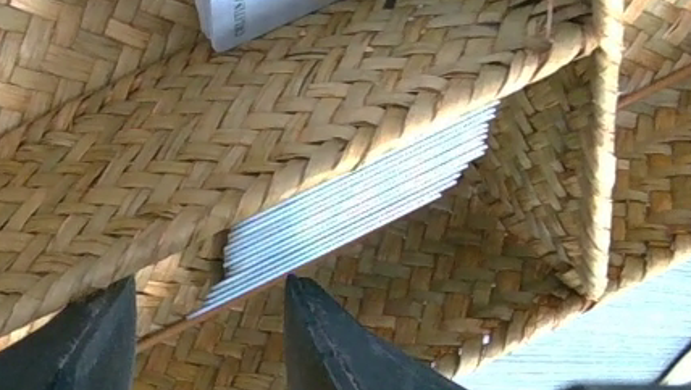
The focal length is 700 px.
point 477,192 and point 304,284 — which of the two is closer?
point 304,284

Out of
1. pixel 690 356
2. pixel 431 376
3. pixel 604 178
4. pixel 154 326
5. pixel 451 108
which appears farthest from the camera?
pixel 690 356

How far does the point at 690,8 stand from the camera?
229 mm

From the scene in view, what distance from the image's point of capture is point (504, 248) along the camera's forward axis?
0.208 m

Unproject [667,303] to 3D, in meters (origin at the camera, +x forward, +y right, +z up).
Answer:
(0.344, 0.142, -0.049)

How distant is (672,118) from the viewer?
0.231 metres

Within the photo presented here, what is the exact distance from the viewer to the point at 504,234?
0.212m

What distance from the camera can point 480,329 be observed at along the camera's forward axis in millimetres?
187

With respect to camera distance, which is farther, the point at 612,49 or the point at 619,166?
the point at 619,166

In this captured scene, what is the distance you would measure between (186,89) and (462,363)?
3.76 inches

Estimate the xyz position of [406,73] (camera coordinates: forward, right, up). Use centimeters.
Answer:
(13.5, 1.1, 2.3)

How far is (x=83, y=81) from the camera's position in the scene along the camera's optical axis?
15.3 cm

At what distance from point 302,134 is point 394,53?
2.7 centimetres

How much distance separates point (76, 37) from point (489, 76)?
87 mm

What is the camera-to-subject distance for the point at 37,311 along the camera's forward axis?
111 millimetres

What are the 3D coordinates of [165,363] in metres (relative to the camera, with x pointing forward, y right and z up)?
(0.201, -0.053, -0.050)

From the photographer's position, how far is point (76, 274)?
11.3cm

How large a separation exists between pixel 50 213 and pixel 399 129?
68mm

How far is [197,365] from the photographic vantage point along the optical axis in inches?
7.81

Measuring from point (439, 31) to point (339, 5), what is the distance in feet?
0.089

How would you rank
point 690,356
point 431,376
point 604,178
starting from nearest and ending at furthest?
1. point 431,376
2. point 604,178
3. point 690,356

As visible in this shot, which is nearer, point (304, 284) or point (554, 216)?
point (304, 284)
